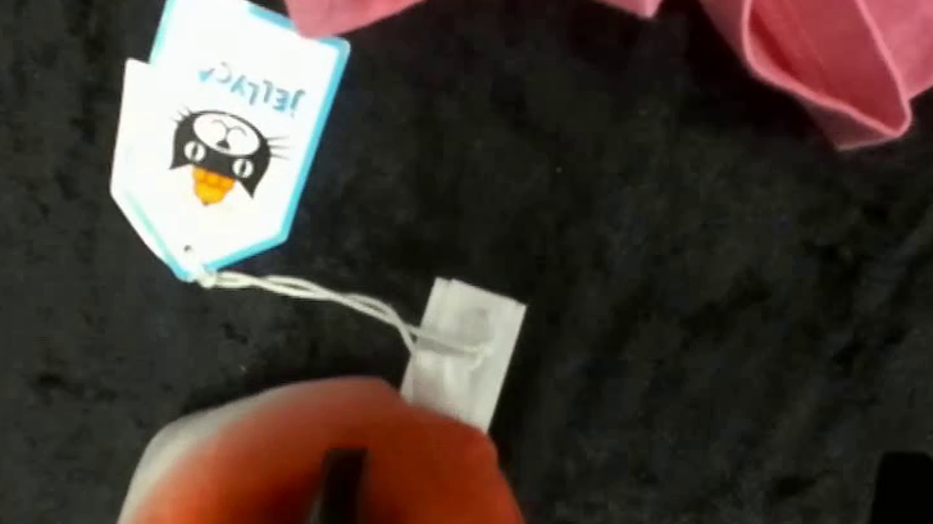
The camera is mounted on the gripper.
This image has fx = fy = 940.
Prompt: Would the paper tag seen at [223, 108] have to shift to the right or to the left to be centred horizontally in the shot?
Response: right

Prompt: Please say whether the paper tag is too wide for gripper fingers that open to 6 cm.
Response: no

